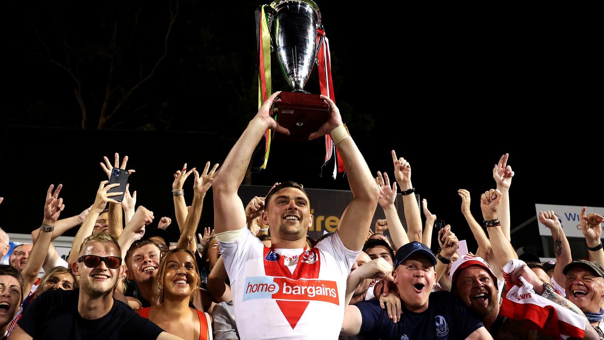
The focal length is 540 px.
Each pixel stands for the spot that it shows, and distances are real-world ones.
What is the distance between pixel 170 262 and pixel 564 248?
13.2 ft

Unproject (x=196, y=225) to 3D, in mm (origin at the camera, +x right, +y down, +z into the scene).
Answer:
(-1072, 568, 5480)

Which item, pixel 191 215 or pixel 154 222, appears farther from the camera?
pixel 154 222

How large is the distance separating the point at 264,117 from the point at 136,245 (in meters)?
1.99

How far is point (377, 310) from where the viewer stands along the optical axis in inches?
161

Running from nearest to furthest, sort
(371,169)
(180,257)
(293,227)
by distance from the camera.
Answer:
1. (293,227)
2. (180,257)
3. (371,169)

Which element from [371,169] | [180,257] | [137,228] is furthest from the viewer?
[371,169]

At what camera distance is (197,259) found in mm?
5598

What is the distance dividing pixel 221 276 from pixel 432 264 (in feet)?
5.59

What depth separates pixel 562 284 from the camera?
5.48 meters

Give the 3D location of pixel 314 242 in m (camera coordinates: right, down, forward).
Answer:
(0.11, 0.66, 4.94)

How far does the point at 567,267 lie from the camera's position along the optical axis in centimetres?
484

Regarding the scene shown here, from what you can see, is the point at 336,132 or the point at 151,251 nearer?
the point at 336,132

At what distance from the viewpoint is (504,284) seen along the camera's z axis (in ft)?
17.4

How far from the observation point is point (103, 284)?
366 cm

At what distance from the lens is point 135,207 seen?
36.8 ft

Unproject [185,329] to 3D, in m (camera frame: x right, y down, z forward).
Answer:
(-0.88, 1.20, 4.07)

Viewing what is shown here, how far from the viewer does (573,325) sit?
4.09 m

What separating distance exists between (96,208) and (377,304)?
2.96m

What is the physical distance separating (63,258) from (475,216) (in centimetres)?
2581

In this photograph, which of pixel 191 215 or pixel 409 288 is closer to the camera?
pixel 409 288

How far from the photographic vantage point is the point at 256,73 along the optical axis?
15.9 metres

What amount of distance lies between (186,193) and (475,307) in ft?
25.8
